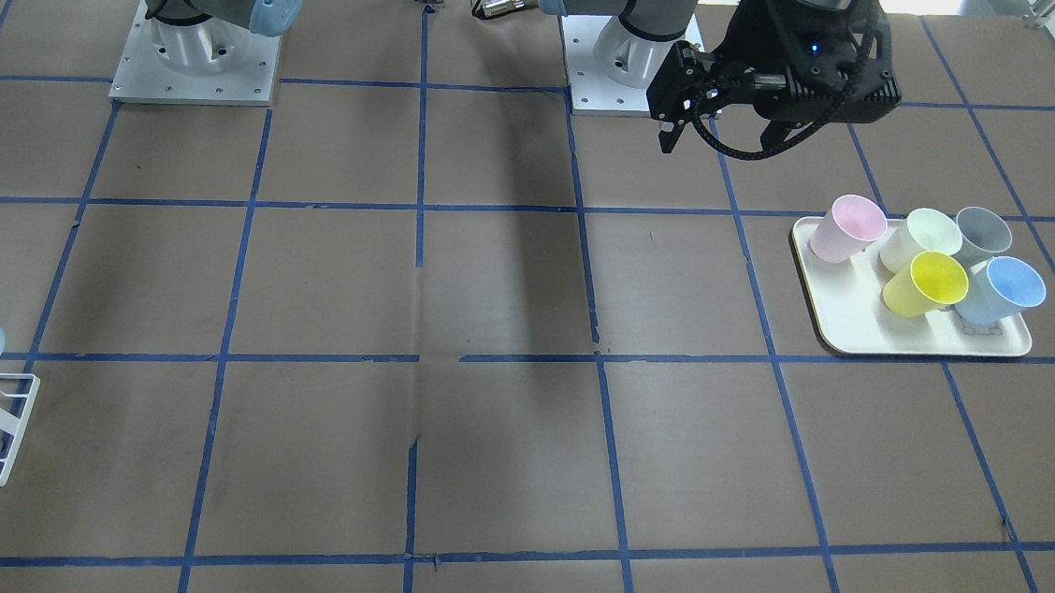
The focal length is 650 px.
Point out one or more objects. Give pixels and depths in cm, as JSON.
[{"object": "blue plastic cup on tray", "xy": [997, 294], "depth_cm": 86.0}, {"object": "pale green plastic cup", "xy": [930, 230], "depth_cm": 92.3}, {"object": "yellow plastic cup", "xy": [933, 279], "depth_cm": 89.3}, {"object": "cream plastic tray", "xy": [849, 312], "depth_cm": 91.1}, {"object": "grey plastic cup", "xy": [985, 236], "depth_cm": 92.6}, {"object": "pink plastic cup", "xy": [852, 222], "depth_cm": 94.0}]
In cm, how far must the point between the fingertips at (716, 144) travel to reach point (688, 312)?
38.7
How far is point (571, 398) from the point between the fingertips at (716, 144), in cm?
39.2
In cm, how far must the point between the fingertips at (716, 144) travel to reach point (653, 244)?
39.7
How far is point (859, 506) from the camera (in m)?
0.788
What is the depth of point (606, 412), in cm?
83.0
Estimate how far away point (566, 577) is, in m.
0.732
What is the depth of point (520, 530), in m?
0.755
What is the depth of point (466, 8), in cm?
119.1
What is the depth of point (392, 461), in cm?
78.6
